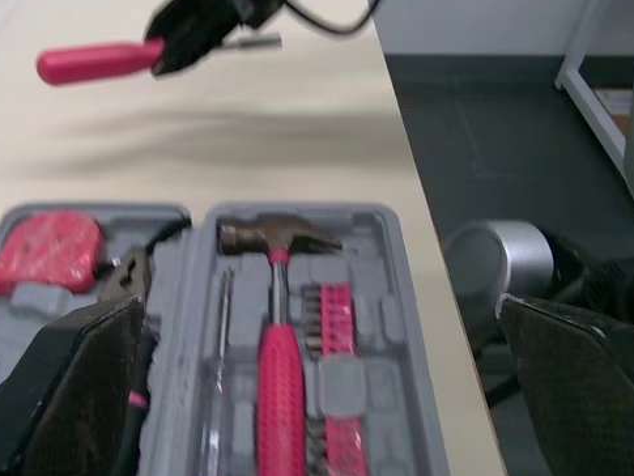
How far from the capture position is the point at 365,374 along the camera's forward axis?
263 millimetres

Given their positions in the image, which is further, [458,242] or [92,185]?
[458,242]

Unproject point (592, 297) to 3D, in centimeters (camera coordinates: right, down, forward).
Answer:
(16.9, 3.7, 32.6)

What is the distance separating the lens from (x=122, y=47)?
13.12 inches

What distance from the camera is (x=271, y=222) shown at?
1.025ft

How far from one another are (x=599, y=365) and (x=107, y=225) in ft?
0.966

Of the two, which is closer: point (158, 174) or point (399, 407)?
point (399, 407)

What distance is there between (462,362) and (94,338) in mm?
239

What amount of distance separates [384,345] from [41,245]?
0.670 feet

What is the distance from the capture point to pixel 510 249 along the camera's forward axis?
1.280 ft

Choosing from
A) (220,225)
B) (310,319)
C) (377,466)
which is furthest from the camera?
(220,225)

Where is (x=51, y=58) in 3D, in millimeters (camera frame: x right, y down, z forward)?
(-165, -112, 312)

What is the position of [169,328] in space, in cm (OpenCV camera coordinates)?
(-7.6, 4.7, 25.9)

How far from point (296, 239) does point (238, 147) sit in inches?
4.87

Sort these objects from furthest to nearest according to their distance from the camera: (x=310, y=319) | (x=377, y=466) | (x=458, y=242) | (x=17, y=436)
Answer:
(x=458, y=242) → (x=310, y=319) → (x=377, y=466) → (x=17, y=436)

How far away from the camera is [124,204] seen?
319 millimetres

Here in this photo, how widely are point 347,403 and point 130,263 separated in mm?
146

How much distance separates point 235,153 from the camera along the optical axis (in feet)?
1.284

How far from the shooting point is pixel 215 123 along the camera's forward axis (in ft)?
1.366

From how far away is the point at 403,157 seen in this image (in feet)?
1.313

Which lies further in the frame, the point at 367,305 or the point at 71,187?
the point at 71,187

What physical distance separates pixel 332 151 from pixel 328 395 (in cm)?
21.3

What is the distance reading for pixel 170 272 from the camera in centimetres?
28.5
